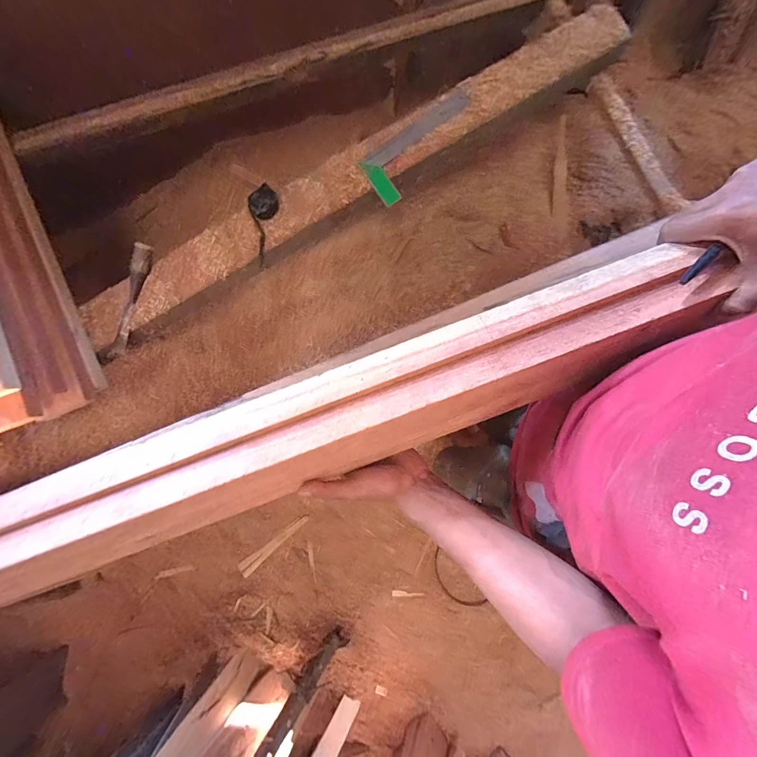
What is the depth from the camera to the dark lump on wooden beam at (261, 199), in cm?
78.5
